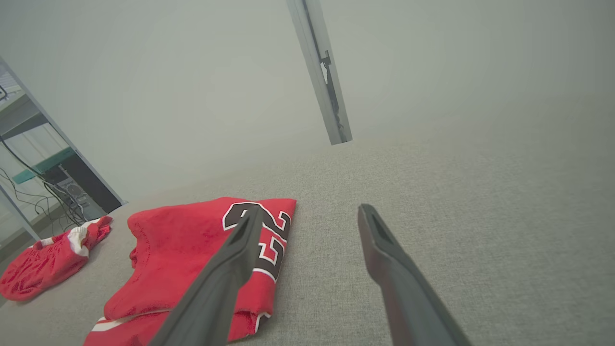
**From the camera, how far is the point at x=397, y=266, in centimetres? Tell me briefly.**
Relative to the camera, the point at x=397, y=266 sits at a depth of 7.4 centimetres.

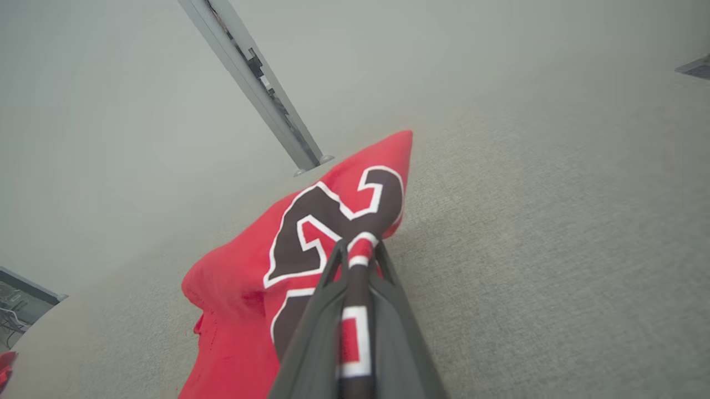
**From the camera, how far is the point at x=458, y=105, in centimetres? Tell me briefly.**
Relative to the camera, the point at x=458, y=105 sits at a depth of 32.4 centimetres.

